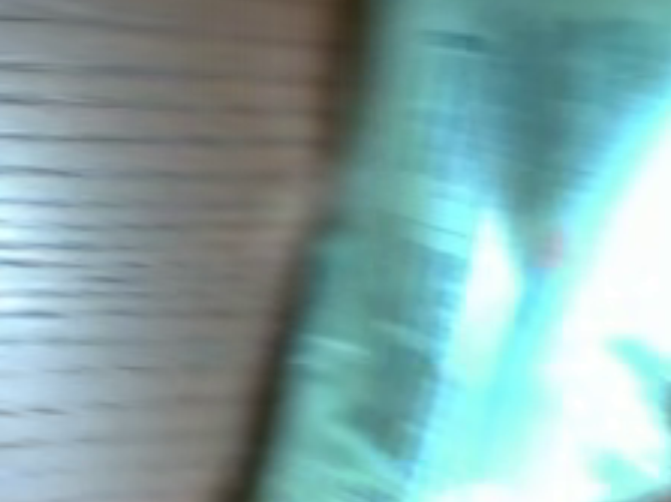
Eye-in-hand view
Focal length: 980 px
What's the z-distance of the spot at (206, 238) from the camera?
Estimated at 0.131 m.

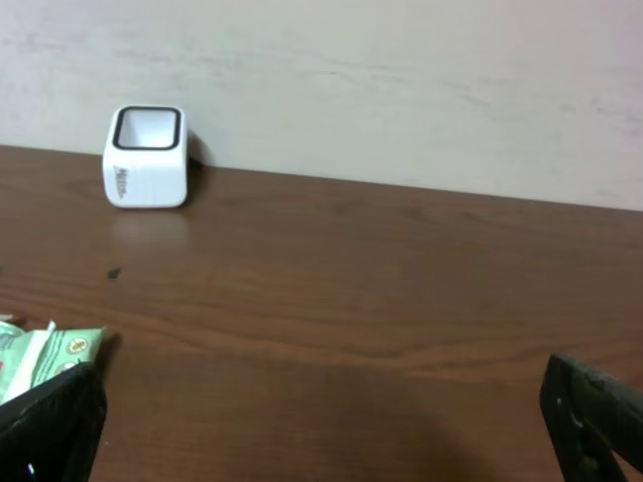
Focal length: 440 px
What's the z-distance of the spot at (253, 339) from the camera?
Estimated at 0.335 m.

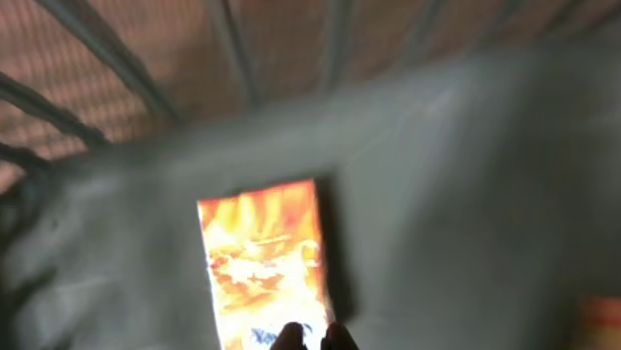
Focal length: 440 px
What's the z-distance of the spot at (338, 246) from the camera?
Estimated at 0.219 m.

